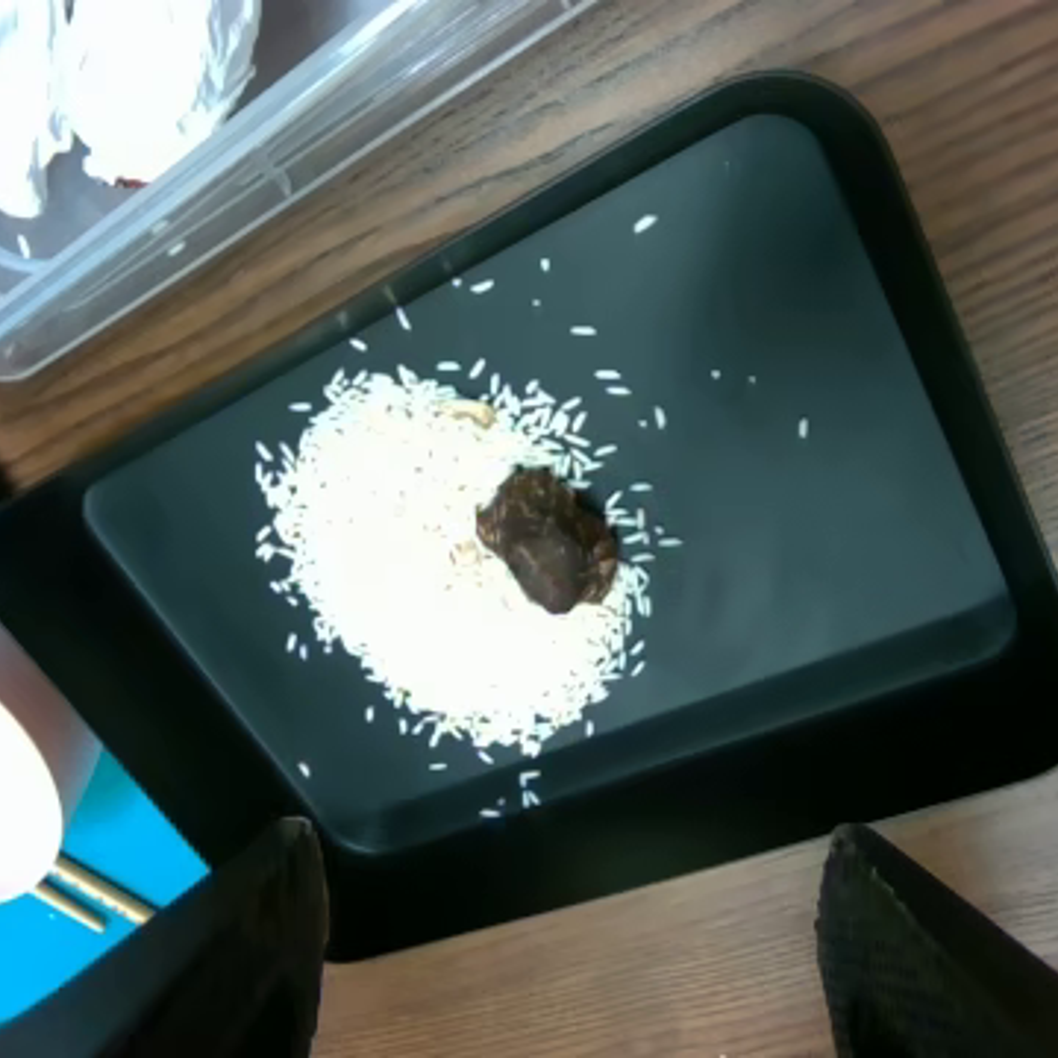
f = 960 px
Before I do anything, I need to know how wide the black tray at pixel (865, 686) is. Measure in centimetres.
roughly 19.1 cm
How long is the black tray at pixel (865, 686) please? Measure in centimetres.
roughly 27.4 cm
